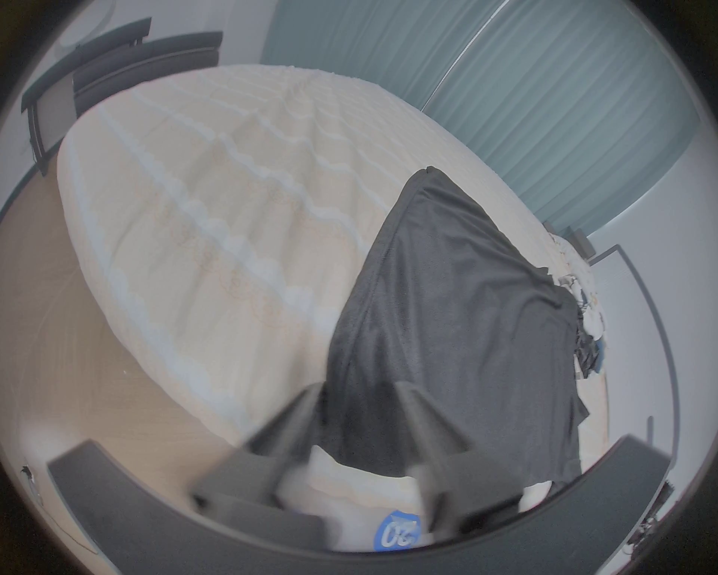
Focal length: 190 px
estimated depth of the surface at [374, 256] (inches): 6
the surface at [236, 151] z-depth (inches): 6
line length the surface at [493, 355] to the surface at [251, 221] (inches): 10
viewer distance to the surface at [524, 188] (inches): 44
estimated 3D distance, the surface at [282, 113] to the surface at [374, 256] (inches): 11
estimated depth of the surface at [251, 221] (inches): 5
